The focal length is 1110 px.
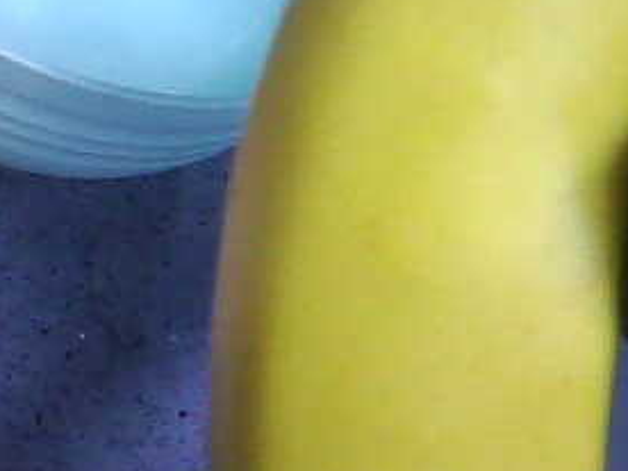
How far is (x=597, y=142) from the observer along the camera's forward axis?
90 mm

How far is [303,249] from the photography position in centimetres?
8.8

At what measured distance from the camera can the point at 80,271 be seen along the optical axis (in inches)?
14.13

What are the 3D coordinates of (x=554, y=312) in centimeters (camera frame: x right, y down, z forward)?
(1.9, 0.6, 9.0)

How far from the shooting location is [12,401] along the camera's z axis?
32.6 centimetres

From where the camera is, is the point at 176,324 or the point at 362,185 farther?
the point at 176,324

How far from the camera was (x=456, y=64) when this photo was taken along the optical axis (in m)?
0.09

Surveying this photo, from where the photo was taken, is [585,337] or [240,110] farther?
[240,110]

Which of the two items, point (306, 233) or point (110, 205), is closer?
point (306, 233)

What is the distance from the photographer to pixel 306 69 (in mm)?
90

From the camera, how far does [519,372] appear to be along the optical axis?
9.0 cm

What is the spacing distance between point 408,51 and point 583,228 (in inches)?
0.81

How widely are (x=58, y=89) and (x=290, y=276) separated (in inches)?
7.86

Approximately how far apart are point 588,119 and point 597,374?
2.1cm

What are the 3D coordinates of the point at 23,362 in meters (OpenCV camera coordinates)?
(-0.085, 0.037, 0.333)

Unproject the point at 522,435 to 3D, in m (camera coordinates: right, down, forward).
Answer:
(0.017, 0.016, 0.091)

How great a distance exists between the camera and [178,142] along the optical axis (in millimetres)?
310

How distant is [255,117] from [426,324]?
0.074ft

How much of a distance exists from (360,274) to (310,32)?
0.02 metres

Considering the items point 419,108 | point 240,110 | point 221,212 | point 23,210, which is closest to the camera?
point 419,108

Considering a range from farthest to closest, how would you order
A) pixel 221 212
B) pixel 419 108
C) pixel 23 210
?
1. pixel 221 212
2. pixel 23 210
3. pixel 419 108

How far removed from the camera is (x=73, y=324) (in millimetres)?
348
